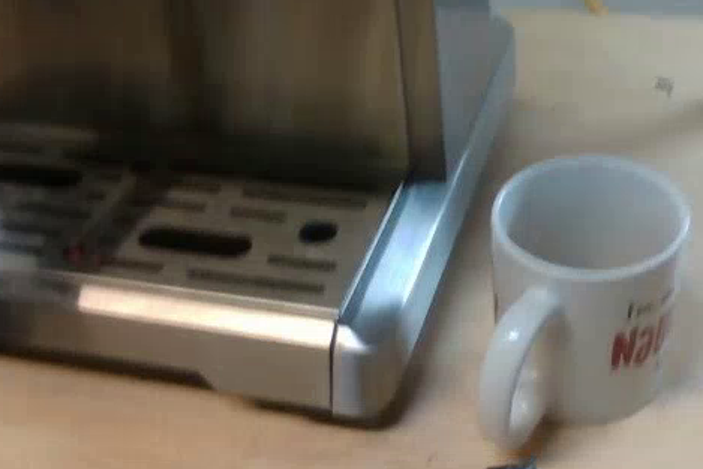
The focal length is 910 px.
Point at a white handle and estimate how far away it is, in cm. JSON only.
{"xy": [522, 411], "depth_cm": 39.0}
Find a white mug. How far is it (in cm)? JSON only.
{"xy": [589, 228], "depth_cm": 42.4}
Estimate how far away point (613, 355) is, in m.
0.381
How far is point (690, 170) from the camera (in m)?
0.548
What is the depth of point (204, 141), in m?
0.493
